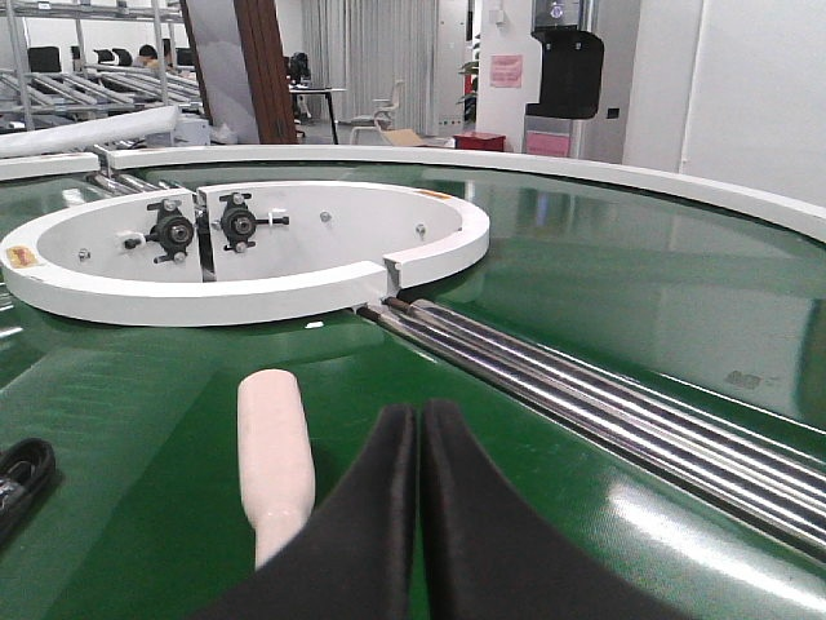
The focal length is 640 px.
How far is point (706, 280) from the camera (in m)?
0.789
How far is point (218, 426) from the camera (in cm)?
46.6
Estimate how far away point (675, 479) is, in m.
0.409
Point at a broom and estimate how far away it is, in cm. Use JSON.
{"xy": [274, 452], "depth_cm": 33.5}
